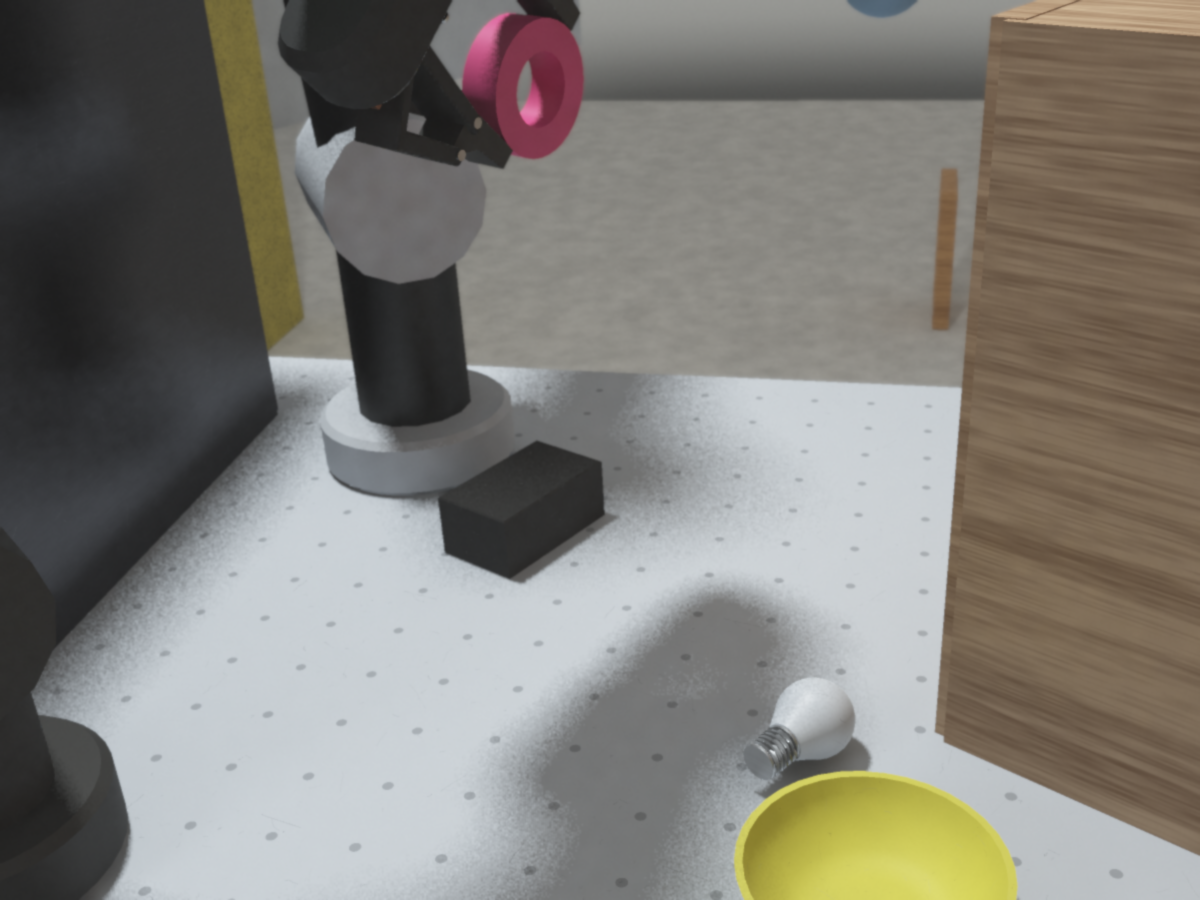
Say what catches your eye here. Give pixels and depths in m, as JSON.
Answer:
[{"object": "bulb", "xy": [802, 727], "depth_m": 0.541}, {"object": "box", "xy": [522, 508], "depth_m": 0.692}]

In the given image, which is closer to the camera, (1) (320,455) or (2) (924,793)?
(2) (924,793)

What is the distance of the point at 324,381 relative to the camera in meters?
0.941

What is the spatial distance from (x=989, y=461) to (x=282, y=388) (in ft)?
1.880

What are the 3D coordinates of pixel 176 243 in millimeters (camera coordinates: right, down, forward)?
(-241, -118, 758)

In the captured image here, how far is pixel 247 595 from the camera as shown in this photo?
0.698m

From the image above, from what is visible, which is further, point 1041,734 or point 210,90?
point 210,90

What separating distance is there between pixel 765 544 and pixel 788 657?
102 mm

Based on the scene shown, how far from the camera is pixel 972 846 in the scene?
1.588ft

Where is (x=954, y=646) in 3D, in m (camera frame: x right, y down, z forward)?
(0.145, 0.080, 0.543)

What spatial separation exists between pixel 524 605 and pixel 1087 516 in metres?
0.296

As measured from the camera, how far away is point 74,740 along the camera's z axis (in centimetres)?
54.3

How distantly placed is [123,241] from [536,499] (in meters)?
0.258

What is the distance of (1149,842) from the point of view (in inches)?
20.04

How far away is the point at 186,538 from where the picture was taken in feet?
2.474

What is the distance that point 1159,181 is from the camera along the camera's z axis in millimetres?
417

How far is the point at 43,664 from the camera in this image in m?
0.472

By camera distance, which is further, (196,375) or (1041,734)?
(196,375)
